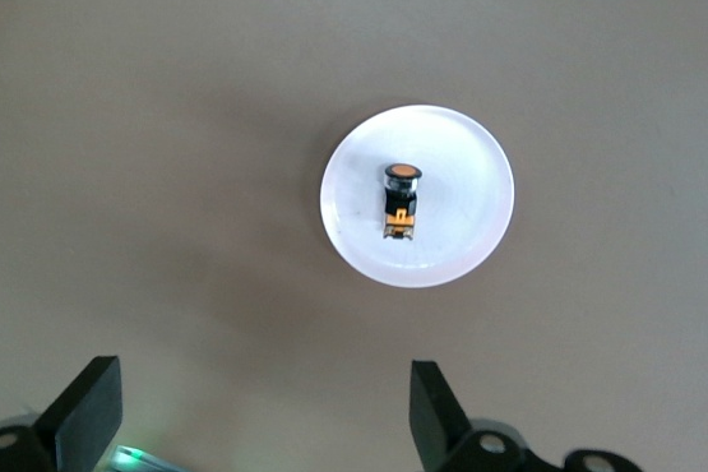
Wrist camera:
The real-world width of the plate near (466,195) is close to 186 millimetres.
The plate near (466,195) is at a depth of 487 millimetres.
